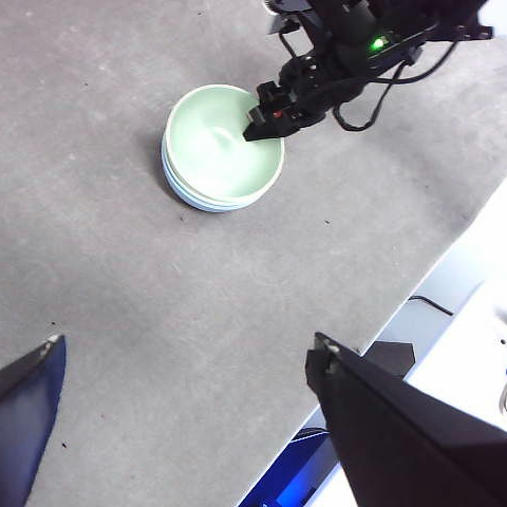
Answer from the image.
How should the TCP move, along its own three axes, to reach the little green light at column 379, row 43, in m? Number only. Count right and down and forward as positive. [0.166, -0.097, 0.342]
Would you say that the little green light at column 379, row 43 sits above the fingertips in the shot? yes
